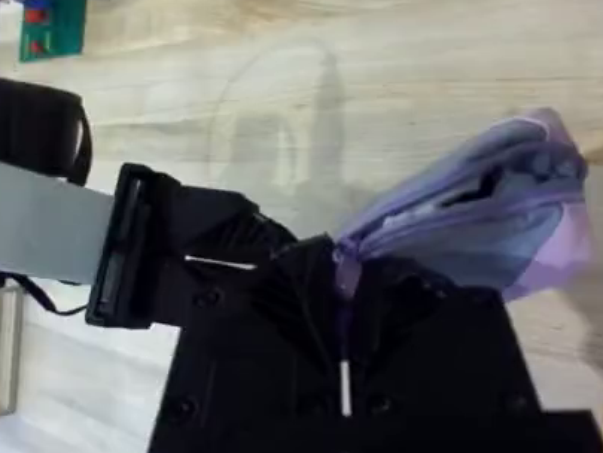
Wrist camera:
### i need the depth for the spot at <29, 391>
0.801 metres

### The spot at <533, 356> is how far from the camera?
0.383 metres

### What distance is the spot at <255, 60> from the camera at?
0.559 metres

